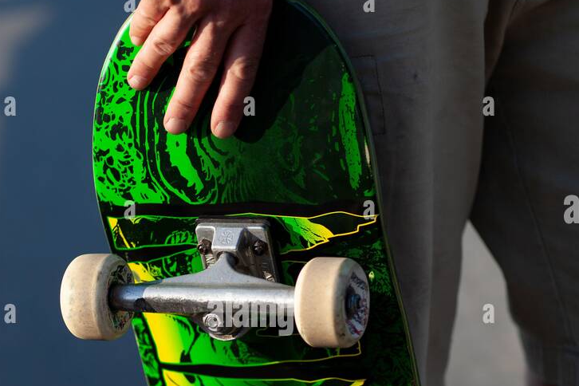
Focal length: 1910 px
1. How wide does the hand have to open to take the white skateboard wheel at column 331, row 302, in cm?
About 5.8 centimeters
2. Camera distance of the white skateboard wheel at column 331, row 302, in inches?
About 47.8 inches
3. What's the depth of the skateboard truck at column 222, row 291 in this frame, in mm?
About 1253 millimeters
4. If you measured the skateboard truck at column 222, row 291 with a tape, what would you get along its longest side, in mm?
About 203 millimeters
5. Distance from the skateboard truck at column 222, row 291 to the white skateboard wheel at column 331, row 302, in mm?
About 80 millimeters
